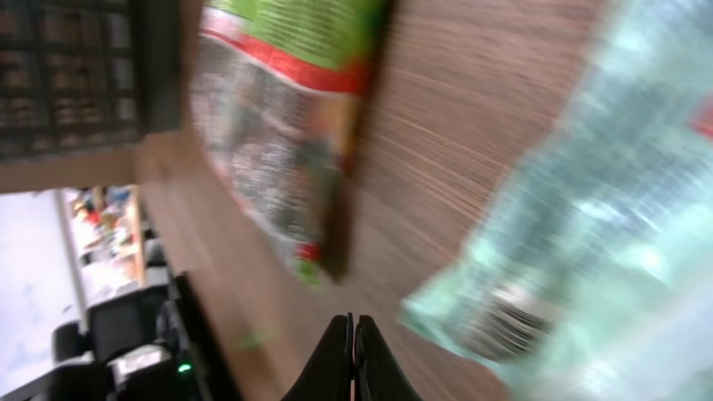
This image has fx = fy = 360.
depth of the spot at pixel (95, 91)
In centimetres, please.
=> ~32.3 centimetres
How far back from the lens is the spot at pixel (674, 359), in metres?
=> ~0.072 metres
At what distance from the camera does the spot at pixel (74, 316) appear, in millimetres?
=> ~2392 millimetres
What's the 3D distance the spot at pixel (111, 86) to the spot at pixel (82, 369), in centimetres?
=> ~25.9 centimetres
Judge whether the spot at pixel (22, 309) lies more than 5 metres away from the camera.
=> no
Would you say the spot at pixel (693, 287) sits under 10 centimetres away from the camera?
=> yes
